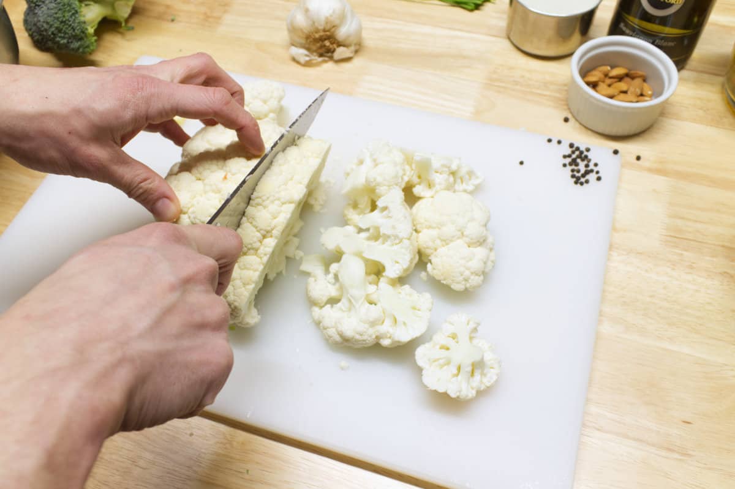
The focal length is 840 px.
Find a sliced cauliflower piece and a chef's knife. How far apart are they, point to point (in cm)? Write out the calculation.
Sliced cauliflower piece: pixel (272, 221), depth ≈ 57.6 cm
Chef's knife: pixel (256, 172), depth ≈ 57.0 cm
Difference across the image ≈ 3.5 cm
Depth difference = 57.6 - 57.0 = 0.6 cm
Distance = √(difference across the image² + depth difference²) = √(3.5² + 0.6²) = 3.6 cm
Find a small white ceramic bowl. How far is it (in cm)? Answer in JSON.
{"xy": [617, 109], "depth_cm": 65.9}
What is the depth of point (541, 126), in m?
0.70
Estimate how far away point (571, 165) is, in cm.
66.1
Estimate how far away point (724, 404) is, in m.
0.57
